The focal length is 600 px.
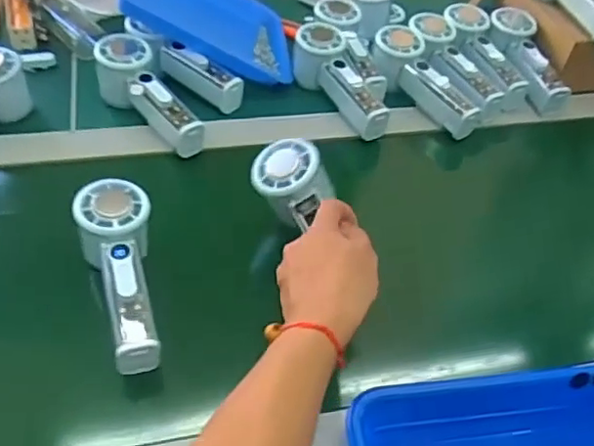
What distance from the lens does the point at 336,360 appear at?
35.6cm

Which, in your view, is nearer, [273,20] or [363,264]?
[363,264]

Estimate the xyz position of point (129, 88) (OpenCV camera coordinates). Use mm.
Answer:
(-168, -135, 607)

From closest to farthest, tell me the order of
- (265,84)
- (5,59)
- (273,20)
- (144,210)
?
(144,210) → (5,59) → (265,84) → (273,20)

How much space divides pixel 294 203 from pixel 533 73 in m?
0.376

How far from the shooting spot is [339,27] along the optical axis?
691 millimetres

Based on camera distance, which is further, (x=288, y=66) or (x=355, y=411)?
(x=288, y=66)

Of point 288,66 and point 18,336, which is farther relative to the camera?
point 18,336

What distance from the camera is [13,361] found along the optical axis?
3.990 ft

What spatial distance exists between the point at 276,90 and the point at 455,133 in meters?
0.207

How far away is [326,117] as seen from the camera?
67.6 centimetres

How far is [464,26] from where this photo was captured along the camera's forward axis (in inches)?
28.37

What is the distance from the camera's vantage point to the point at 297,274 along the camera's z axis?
1.319ft

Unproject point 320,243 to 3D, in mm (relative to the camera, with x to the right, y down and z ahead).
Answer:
(16, 14, 415)

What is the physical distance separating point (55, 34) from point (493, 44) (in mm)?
522

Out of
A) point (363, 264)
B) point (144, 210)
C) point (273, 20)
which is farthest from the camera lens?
point (273, 20)

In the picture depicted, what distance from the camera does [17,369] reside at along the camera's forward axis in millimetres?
1219

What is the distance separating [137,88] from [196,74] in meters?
0.070

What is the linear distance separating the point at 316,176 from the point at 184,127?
0.522ft

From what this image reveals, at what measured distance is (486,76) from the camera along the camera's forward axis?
680 mm

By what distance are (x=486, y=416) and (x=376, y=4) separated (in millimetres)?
514

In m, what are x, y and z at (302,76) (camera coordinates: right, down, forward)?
(0.006, -0.168, 0.695)

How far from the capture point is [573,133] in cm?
75.3
